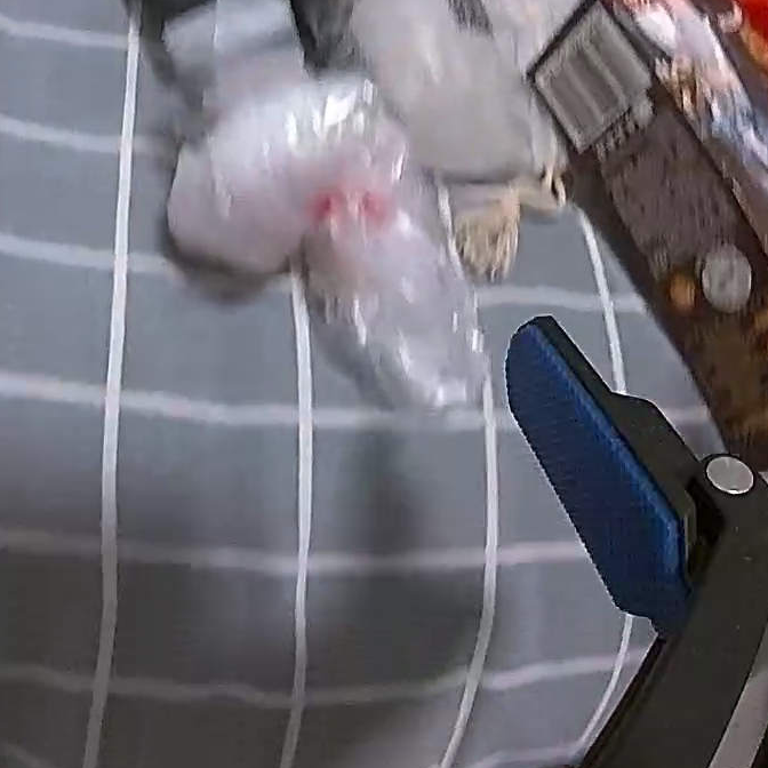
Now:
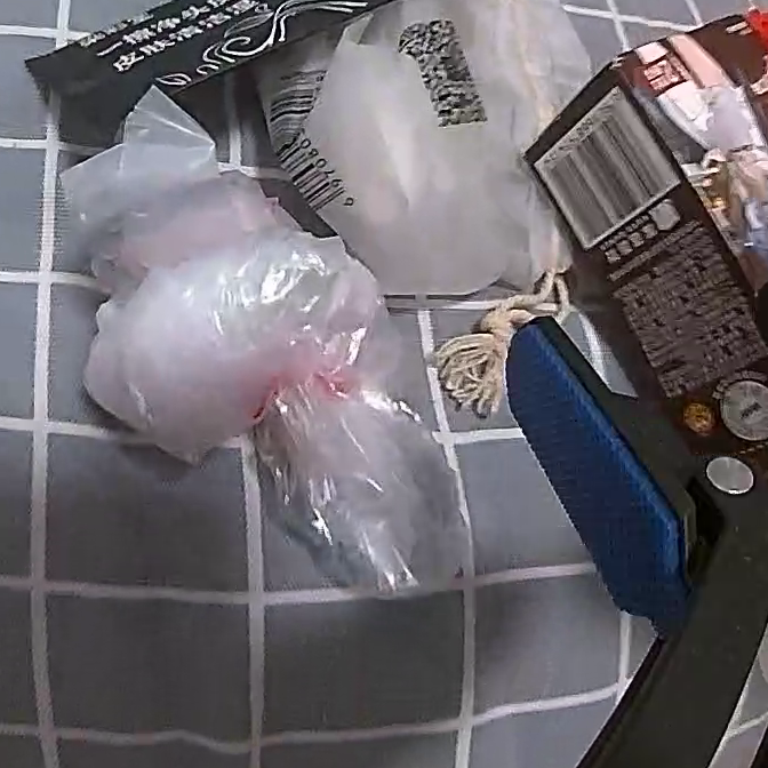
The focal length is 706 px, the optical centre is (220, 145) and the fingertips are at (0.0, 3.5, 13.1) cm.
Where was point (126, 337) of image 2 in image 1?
[207, 160]
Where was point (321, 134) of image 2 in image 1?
[361, 29]
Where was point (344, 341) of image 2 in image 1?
[387, 164]
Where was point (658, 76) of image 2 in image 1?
[634, 0]
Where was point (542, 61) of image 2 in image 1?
[541, 5]
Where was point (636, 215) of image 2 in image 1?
[620, 114]
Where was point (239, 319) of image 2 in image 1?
[304, 139]
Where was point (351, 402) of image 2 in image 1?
[391, 226]
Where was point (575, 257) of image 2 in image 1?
[570, 159]
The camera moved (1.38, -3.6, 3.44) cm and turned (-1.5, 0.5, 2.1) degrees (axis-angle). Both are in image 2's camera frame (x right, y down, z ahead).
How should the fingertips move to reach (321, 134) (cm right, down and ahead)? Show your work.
Same point in image 1: (361, 29)
Lens distortion: small
Corrected for the turn = (361, 29) rotated by (1.5, -0.5, -2.1) degrees = (351, 5)
Parallax in y = 5 - 134 = -129 px
Pixels from centre = 5 - 145 = -140 px
Depth = (focal length * move down - pixels from centre * move ahead) / parallax = (706 * (-3.6) - (-140) * 3.44) / (-129) = (-2541.6 - (-481.6)) / (-129) = -2060 / (-129) = 16.0 cm
Right of the camera = (x - centre x) * depth / focal length = (321 - 220) * 16.0 / 706 = 2.3 cm
Down from the camera = (y - centre y) * depth / focal length = (134 - 145) * 16.0 / 706 = -0.2 cm
Offset = (right, down, depth) - fingertips = (2.3, -0.2, 16.0) - (0.0, 3.5, 13.1) = (2.3, -3.7, 2.9) cm
If I closed now, would that point be between the fingertips? no
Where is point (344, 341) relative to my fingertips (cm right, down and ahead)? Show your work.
Same point in image 1: (387, 164)
Lens distortion: small
Corrected for the turn = (387, 164) rotated by (1.5, -0.5, -2.1) degrees = (381, 139)
Parallax in y = 139 - 341 = -202 px
Pixels from centre = 139 - 145 = -6 px
Depth = (focal length * move down - pixels from centre * move ahead) / parallax = (706 * (-3.6) - (-6) * 3.44) / (-202) = (-2541.6 - (-20.64)) / (-202) = -2520.96 / (-202) = 12.5 cm
Right of the camera: about 2.3 cm
Down from the camera: about 3.6 cm
Offset = (right, down, depth) - fingertips = (2.3, 3.6, 12.5) - (0.0, 3.5, 13.1) = (2.3, 0.1, -0.6) cm
If I closed now, would that point be between the fingertips? maybe
